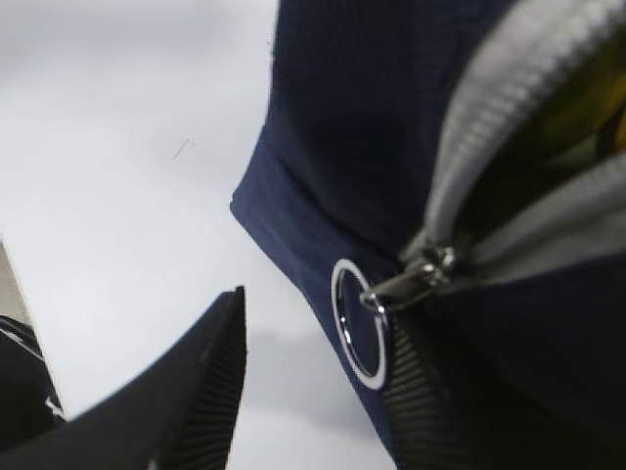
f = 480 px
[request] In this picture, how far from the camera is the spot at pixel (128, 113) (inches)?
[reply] 9.3 inches
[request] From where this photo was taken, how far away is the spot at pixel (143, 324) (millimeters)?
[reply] 197 millimeters
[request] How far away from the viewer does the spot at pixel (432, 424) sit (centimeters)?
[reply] 7.6 centimeters
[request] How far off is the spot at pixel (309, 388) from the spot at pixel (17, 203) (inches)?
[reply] 5.9 inches
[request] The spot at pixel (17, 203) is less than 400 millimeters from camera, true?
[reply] Yep
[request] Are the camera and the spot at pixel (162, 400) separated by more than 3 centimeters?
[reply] Yep
